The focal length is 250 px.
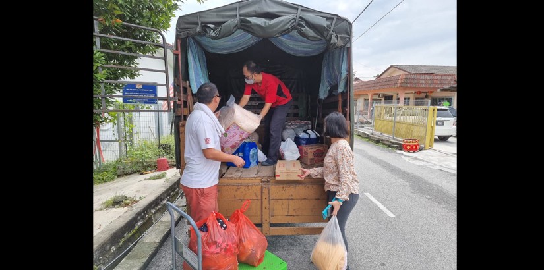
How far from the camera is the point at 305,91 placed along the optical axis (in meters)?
5.48

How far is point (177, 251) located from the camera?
2254mm

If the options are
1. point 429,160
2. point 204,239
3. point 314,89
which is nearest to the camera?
point 204,239

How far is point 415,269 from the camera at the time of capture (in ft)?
9.50

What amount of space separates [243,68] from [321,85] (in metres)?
1.44

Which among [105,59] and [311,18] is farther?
[105,59]

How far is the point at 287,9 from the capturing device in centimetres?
286

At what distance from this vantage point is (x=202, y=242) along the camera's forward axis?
7.02 ft

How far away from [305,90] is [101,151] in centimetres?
570

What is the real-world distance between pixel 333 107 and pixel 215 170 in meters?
2.42

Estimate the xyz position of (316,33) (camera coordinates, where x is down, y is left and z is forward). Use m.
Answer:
(-1.15, -0.50, 2.87)

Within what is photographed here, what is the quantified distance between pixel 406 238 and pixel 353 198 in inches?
68.8

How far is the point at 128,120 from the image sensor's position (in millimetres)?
7242

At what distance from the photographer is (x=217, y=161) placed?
270 cm

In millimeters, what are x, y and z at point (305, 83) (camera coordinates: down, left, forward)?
(-1101, -715, 5375)

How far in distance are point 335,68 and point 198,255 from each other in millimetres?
2970

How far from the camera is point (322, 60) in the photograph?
4469 mm

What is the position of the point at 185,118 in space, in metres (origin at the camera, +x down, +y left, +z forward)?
(-0.22, 1.18, 3.45)

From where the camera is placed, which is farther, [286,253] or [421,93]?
[421,93]

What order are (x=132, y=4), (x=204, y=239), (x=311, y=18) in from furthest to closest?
(x=132, y=4)
(x=311, y=18)
(x=204, y=239)

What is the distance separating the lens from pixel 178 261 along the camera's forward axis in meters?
3.06

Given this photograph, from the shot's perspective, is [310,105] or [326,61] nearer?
[326,61]

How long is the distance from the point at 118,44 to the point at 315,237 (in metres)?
4.69
